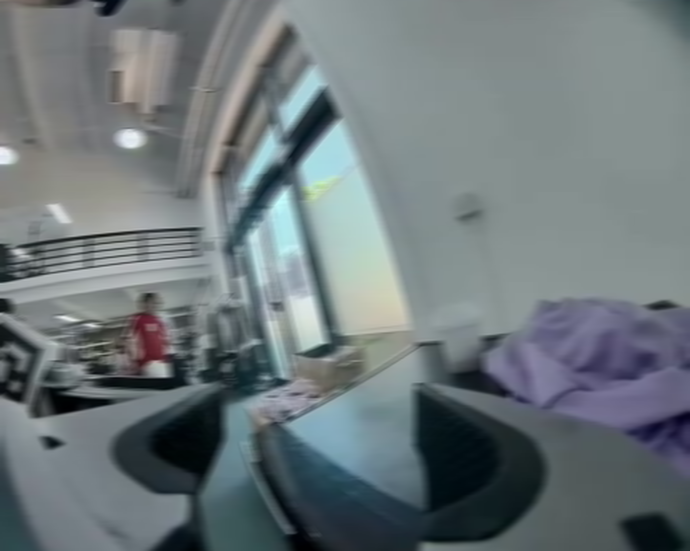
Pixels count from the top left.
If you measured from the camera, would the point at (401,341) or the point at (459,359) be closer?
the point at (459,359)
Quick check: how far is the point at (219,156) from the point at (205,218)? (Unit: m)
1.43 m
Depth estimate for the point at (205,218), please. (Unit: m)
4.10 m
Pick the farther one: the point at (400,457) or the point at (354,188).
the point at (354,188)
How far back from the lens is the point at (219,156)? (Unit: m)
3.84 m
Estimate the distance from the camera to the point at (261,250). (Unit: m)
2.75 m
